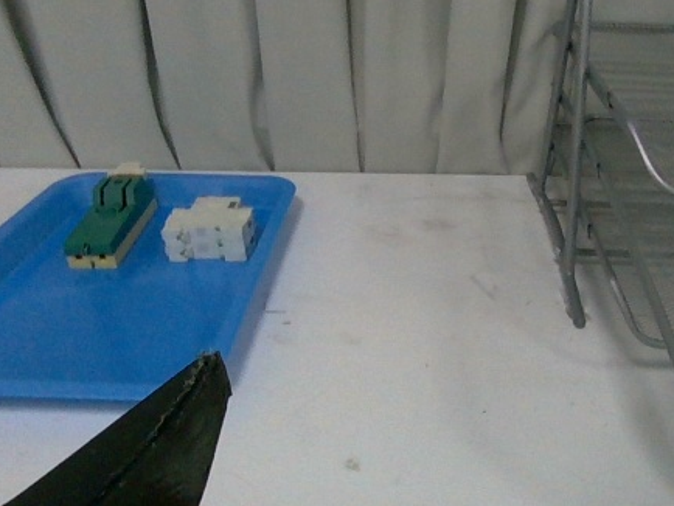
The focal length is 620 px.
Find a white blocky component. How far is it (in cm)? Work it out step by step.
Pixel: (215, 228)
Edge pixels: (162, 230), (255, 228)
Size in the image = √((255 − 162)² + (230 − 228)²) = 93 px
Physical size ≈ 8.5 cm
Depth = focal length × physical size / size in the image = 620 × 8.5 / 93 = 56.7 cm
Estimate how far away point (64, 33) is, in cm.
66.2
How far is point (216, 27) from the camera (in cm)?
65.7
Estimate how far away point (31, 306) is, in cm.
53.5
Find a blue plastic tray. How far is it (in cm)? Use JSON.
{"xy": [14, 323], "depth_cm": 51.5}
